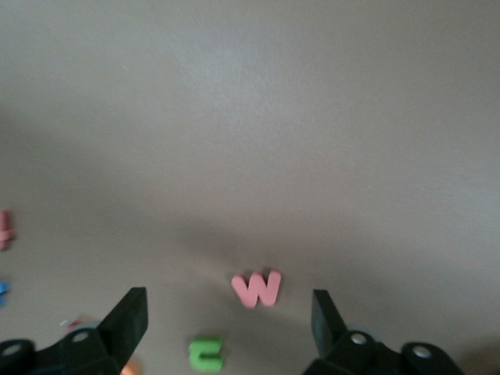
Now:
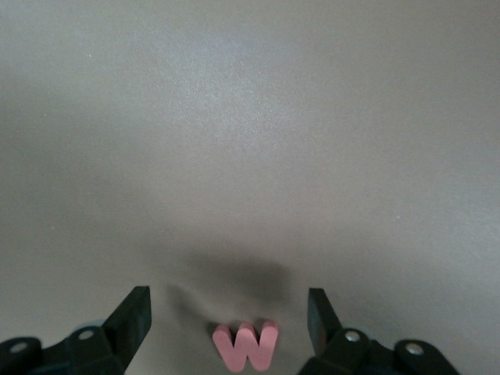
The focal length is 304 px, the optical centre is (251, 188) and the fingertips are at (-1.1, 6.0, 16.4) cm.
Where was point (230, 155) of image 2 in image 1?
[240, 144]
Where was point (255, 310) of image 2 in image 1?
[262, 261]
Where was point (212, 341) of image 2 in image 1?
[231, 285]
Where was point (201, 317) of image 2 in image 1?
[221, 269]
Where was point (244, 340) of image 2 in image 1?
[255, 283]
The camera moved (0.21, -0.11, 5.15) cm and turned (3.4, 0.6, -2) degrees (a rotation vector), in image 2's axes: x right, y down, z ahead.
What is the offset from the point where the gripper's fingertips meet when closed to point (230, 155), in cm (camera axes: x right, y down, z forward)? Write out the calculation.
Same point in image 1: (240, 144)
Lens distortion: small
With the camera's turn undone = (240, 144) rotated by (-3.4, -0.6, 2) degrees = (238, 162)
Disparity in x = 238 - 230 = 8 px, too small to triangulate
Depth ≈ 17.1 cm
Right of the camera = (x - centre x) * depth / focal length = (230 - 251) * 17.1 / 304 = -1.2 cm
Down from the camera = (y - centre y) * depth / focal length = (155 - 188) * 17.1 / 304 = -1.9 cm
From the fingertips = (right, down, depth) - fingertips = (-1.2, -1.9, 17.1) - (-1.1, 6.0, 16.4) = (-0.1, -7.9, 0.7) cm
Between the fingers? no
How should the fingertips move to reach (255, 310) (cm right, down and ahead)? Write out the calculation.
Same point in image 1: (262, 261)
Lens distortion: small
With the camera's turn undone = (262, 261) rotated by (-3.4, -0.6, 2) degrees = (256, 281)
Disparity in y = 281 - 310 = -29 px
Pixels from centre = 281 - 188 = 93 px
Depth = (focal length * move down - pixels from centre * move ahead) / disparity = (304 * (-0.11) - 93 * 5.15) / (-29) = (-33.44 - 478.95) / (-29) = -512.39 / (-29) = 17.7 cm
Right of the camera = (x - centre x) * depth / focal length = (255 - 251) * 17.7 / 304 = 0.2 cm
Down from the camera = (y - centre y) * depth / focal length = (310 - 188) * 17.7 / 304 = 7.1 cm
From the fingertips = (right, down, depth) - fingertips = (0.2, 7.1, 17.7) - (-1.1, 6.0, 16.4) = (1.3, 1.1, 1.3) cm
Between the fingers? maybe
